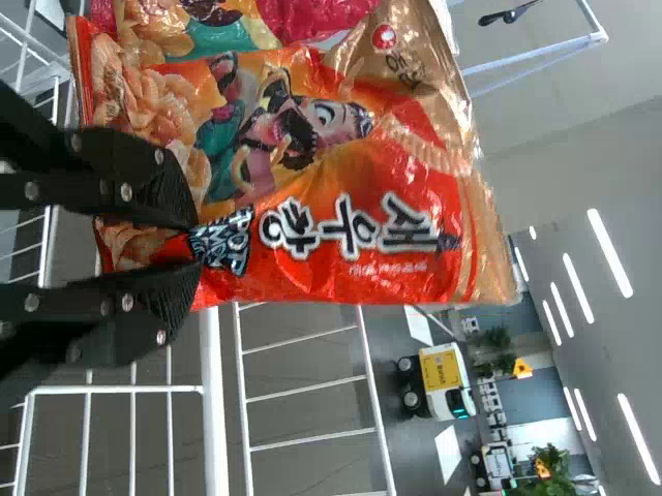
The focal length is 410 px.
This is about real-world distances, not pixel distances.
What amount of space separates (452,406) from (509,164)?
3350mm

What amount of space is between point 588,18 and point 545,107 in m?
0.255

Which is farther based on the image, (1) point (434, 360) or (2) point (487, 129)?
(1) point (434, 360)

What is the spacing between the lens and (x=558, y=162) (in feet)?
4.524

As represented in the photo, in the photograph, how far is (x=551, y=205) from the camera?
5.533 feet

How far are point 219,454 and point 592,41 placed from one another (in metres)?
1.276

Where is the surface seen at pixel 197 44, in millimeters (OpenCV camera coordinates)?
(-84, -123, 246)

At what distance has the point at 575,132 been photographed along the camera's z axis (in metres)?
1.237

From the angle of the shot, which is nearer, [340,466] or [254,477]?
[254,477]

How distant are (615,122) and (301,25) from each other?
132.2cm

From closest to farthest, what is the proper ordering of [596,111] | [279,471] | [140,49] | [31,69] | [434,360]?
[140,49] → [31,69] → [279,471] → [596,111] → [434,360]

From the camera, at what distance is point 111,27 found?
235mm

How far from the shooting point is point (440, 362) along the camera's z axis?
424.5 cm

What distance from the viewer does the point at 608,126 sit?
4.054 ft

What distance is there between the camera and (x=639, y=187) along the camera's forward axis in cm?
165.7

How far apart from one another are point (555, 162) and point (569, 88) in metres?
0.244

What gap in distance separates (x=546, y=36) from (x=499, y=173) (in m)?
0.470

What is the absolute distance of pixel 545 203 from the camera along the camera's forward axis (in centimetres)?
165.7

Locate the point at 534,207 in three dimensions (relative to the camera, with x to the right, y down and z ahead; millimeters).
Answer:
(818, -159, 1672)

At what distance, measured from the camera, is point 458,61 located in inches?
56.59

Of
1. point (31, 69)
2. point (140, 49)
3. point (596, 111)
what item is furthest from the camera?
point (596, 111)

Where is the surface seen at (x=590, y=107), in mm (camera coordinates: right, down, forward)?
(760, -413, 1207)

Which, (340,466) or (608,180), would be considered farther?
(608,180)
